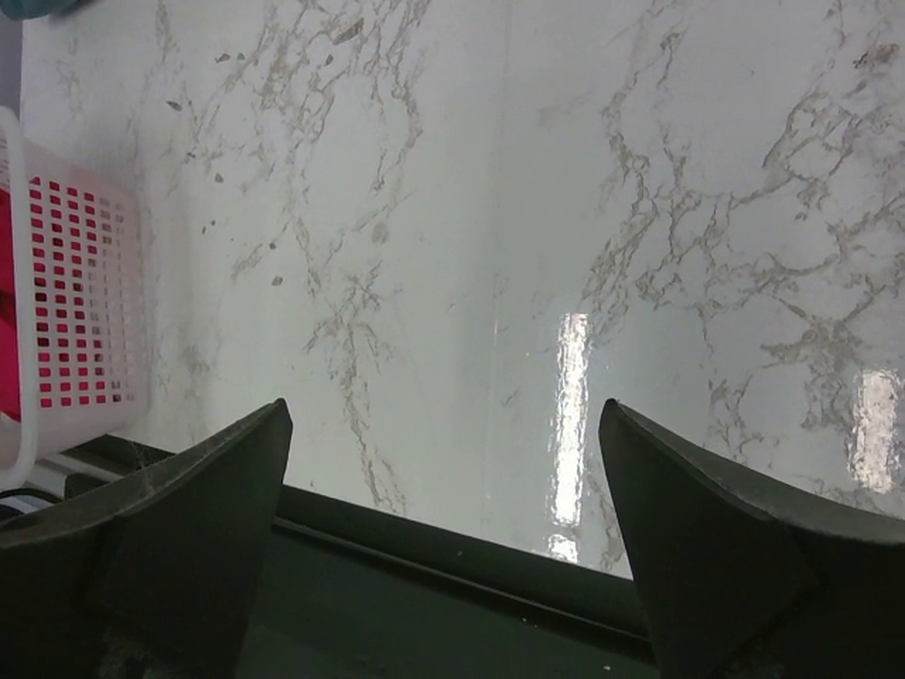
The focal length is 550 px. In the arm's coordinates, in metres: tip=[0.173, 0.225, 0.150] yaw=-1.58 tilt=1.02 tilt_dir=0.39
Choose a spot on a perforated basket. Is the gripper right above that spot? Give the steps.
Perforated basket: at (77, 246)
Where the gripper would land: (599, 392)
Gap right in the image: about -0.371 m
Gap up in the image: about 0.103 m
Image right, in the arm's axes = (cos(yaw), sin(yaw)) = (cos(-1.58), sin(-1.58)) = (-0.009, -1.000)
Image up, in the arm's axes = (-sin(yaw), cos(yaw)) = (1.000, -0.009)
Move = gap right * image right + gap up * image up = -0.371 * (-0.009, -1.000) + 0.103 * (1.000, -0.009) = (0.106, 0.370) m
New position = tip + move = (0.173, 0.225) + (0.106, 0.370) = (0.279, 0.595) m
Length of the move = sqrt(0.106^2 + 0.370^2) = 0.385 m
Lined up (within 0.02 m)? 0.385 >= 0.02, so no
